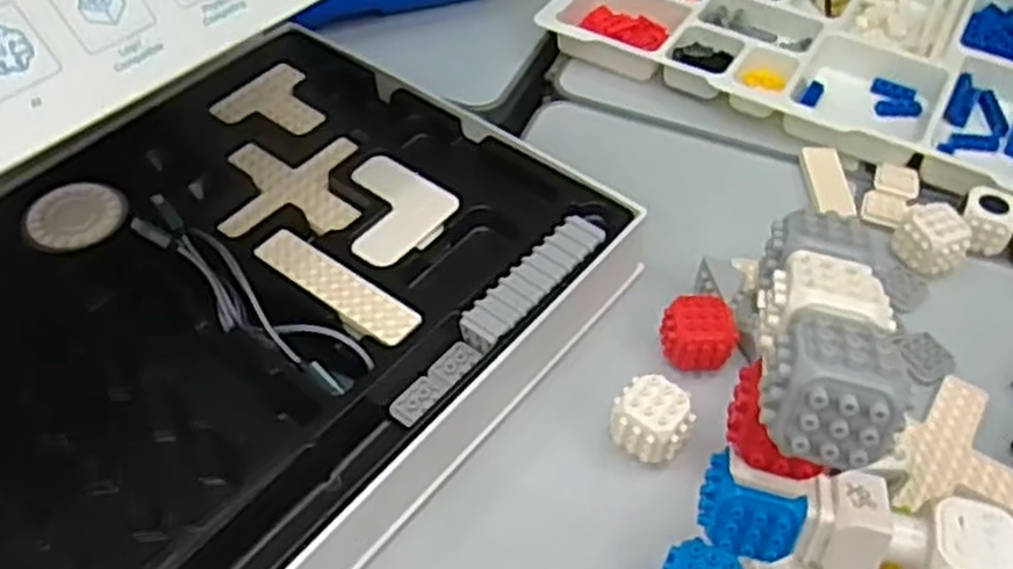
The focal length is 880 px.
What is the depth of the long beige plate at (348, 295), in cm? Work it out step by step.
Endpoints: (262, 242), (406, 336)
True span ≈ 9.1 cm
Span in pixels = √((406 − 262)² + (336 − 242)²) = 172 px
Depth = focal length × true span / span in pixels = 880 × 9.1 / 172 = 46.6 cm
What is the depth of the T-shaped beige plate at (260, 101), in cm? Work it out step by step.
Endpoints: (224, 123), (303, 73)
True span ≈ 5.9 cm
Span in pixels = √((303 − 224)² + (123 − 73)²) = 93 px
Depth = focal length × true span / span in pixels = 880 × 5.9 / 93 = 55.8 cm
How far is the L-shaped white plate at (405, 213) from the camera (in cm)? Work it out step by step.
Endpoints: (385, 156), (385, 267)
True span ≈ 6.4 cm
Span in pixels = 267 − 156 = 111 px
Depth = focal length × true span / span in pixels = 880 × 6.4 / 111 = 50.7 cm
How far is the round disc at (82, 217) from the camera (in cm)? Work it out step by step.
Endpoints: (23, 233), (126, 199)
True span ≈ 6.1 cm
Span in pixels = √((126 − 23)² + (233 − 199)²) = 108 px
Depth = focal length × true span / span in pixels = 880 × 6.1 / 108 = 49.7 cm
